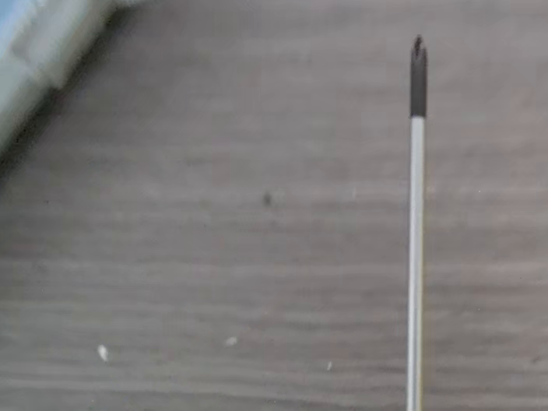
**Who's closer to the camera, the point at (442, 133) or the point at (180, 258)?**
The point at (442, 133) is the nearer one.

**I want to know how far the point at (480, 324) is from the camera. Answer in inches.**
Somewhere near 5 in.

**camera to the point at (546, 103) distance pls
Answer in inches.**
Its depth is about 5 in.

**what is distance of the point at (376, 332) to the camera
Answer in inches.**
Roughly 5 in from the viewpoint.

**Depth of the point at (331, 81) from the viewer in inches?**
I'd estimate 6 in.

